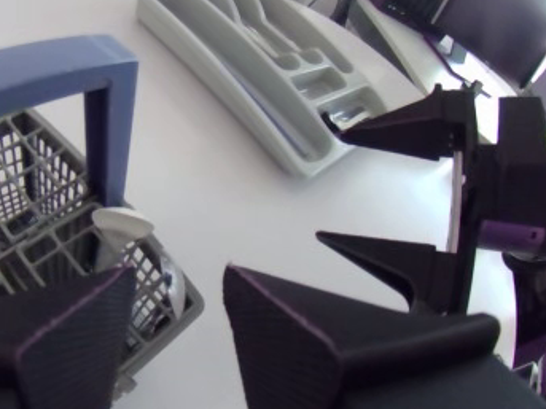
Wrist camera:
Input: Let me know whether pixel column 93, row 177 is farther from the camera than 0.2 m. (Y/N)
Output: N
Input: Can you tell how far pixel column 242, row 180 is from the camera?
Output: ~0.370 m
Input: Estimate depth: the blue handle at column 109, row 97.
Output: ~0.096 m
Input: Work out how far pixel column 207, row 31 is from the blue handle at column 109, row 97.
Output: ~0.428 m
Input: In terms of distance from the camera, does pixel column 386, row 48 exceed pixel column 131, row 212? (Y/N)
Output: Y
